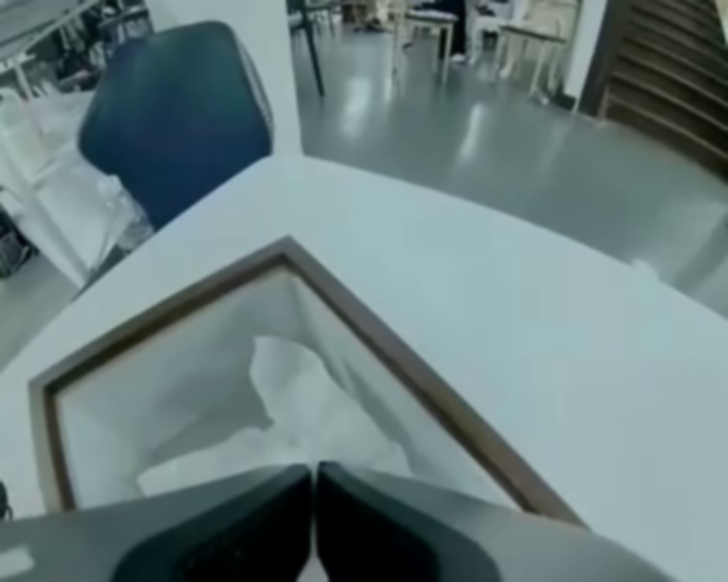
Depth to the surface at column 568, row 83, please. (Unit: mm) 1822 millimeters
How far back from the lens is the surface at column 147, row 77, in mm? 494 millimeters
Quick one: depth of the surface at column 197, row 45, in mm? 493 millimeters
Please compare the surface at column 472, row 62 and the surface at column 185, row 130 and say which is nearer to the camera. The surface at column 185, row 130
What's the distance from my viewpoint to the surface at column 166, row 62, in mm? 492 millimeters
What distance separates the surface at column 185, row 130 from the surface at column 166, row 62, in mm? 147 millimeters
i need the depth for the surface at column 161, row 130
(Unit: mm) 546 millimeters
